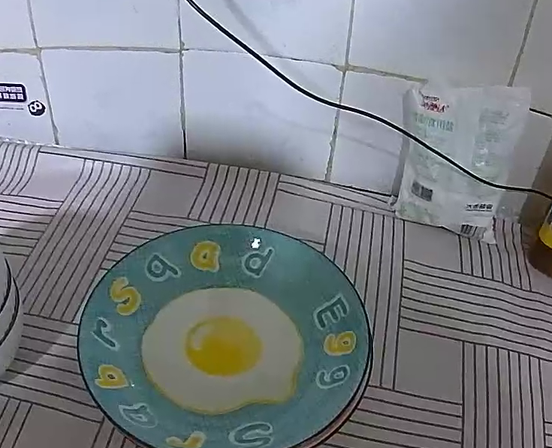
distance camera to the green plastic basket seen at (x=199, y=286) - Not in this picture
pixel of the teal egg plate - (x=224, y=341)
